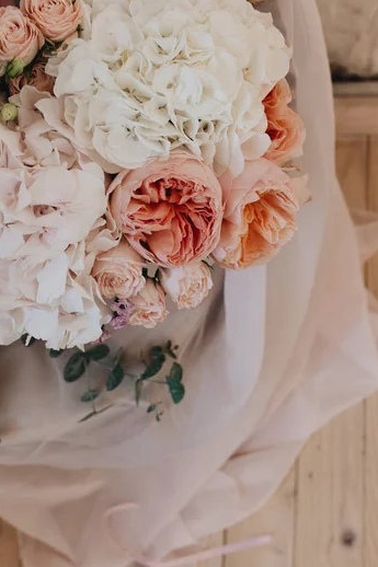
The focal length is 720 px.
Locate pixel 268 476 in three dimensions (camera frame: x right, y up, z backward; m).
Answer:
(0.13, -0.30, -1.13)

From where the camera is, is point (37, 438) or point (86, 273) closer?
point (86, 273)

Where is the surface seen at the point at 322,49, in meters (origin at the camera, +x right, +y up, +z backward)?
(0.14, 0.25, -0.78)

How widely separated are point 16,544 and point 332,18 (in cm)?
95

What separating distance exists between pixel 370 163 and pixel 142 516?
30.5 inches

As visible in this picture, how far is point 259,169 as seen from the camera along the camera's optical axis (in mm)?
539

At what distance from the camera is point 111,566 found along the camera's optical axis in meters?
1.08

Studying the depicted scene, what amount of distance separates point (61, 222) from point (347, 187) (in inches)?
38.0

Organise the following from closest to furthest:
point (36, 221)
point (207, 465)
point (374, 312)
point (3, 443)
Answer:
point (36, 221) < point (3, 443) < point (207, 465) < point (374, 312)

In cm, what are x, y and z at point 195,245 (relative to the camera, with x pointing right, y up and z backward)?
(0, 3, -53)

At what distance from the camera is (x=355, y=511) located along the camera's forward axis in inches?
44.8

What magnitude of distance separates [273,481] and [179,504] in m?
0.16

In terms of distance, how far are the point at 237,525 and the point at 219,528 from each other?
4cm

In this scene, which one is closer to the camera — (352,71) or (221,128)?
(221,128)

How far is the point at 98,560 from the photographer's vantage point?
108cm

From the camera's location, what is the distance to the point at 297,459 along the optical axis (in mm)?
1176

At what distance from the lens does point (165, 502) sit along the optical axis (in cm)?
108

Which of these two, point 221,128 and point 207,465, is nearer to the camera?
point 221,128

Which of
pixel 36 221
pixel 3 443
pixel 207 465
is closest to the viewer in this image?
pixel 36 221

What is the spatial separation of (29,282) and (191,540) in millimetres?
709

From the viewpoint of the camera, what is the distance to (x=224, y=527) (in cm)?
111

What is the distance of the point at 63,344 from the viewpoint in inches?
22.3

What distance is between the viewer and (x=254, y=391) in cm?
100
